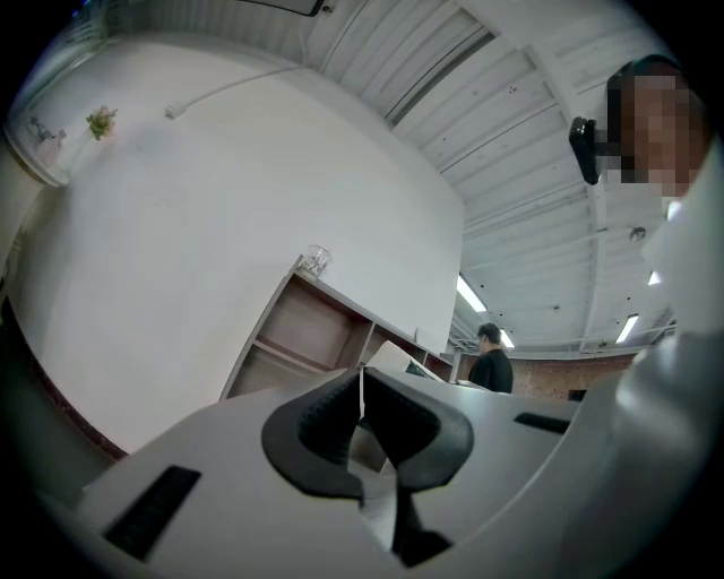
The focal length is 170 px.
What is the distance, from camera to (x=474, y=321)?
3.07 meters

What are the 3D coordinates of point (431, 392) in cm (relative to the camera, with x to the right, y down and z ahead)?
(3.3, 5.1, 7.1)

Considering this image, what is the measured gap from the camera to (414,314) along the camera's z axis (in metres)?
0.79

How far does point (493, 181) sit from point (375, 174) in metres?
1.22

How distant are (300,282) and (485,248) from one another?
2.14 m

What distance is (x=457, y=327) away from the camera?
3.39 metres

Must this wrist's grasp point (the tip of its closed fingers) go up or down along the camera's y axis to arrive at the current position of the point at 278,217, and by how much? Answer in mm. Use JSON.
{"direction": "up", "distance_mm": 282}

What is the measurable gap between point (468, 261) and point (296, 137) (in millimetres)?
2266

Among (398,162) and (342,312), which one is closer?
(342,312)

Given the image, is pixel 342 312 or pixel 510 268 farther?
pixel 510 268

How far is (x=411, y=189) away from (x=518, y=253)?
1673 millimetres

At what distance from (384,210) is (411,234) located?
0.20 meters

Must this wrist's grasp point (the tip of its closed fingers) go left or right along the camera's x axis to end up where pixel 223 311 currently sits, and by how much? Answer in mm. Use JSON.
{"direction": "left", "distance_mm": 379}

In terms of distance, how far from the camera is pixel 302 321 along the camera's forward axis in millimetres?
514

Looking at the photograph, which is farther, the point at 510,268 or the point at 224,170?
the point at 510,268

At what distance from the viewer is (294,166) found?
1.816ft

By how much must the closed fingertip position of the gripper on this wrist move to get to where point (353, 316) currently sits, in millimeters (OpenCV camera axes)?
(-38, 48, 483)

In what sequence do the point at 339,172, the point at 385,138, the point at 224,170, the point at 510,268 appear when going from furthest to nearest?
the point at 510,268 > the point at 385,138 > the point at 339,172 > the point at 224,170

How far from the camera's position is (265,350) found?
1.372ft

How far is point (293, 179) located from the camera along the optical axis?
547 mm

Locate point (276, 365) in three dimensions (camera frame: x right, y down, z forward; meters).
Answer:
(-0.254, 0.234, 0.452)

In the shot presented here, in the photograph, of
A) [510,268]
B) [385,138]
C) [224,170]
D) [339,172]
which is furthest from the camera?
[510,268]

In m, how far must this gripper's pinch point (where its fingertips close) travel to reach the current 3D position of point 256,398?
0.07

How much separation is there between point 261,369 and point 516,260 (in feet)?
8.41

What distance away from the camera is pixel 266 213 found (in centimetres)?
48.2

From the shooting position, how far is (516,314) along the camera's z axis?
241.5cm

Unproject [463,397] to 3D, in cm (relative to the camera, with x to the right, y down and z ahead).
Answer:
(4.7, 5.1, 6.4)
